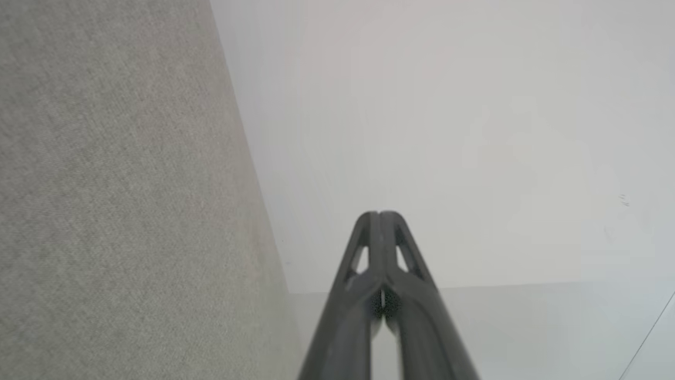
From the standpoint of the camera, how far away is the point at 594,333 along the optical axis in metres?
0.879

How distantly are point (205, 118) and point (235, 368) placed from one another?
234mm

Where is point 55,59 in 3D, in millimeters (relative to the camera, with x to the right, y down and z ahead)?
(-130, -61, 184)

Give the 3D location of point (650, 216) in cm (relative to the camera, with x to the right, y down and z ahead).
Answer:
(56.4, 5.1, 62.0)

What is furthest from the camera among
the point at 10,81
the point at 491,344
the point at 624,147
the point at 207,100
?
the point at 491,344

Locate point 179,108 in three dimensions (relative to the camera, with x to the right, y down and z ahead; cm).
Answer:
(-11.5, -6.0, 28.9)

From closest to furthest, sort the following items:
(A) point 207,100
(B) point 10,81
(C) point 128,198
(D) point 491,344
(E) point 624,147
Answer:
(B) point 10,81 < (C) point 128,198 < (A) point 207,100 < (E) point 624,147 < (D) point 491,344

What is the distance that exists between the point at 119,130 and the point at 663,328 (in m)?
1.180

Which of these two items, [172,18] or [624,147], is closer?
[172,18]

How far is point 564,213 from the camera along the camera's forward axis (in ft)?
2.130

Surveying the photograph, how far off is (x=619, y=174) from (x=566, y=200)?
9.3cm

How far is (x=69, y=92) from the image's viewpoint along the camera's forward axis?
7.53 inches

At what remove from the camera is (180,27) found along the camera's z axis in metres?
0.299

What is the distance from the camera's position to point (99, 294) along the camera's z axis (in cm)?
21.0

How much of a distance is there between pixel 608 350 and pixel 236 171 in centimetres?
105.1

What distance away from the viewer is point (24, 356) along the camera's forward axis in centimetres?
17.1

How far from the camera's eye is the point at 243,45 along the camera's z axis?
1.825 feet

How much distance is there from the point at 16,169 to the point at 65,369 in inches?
3.75

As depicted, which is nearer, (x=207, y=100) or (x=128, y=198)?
(x=128, y=198)

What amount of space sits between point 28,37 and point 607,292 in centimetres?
99.4

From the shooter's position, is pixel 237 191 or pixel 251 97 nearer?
pixel 237 191

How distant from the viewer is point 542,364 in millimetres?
983

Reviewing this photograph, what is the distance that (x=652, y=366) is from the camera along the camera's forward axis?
0.960 meters
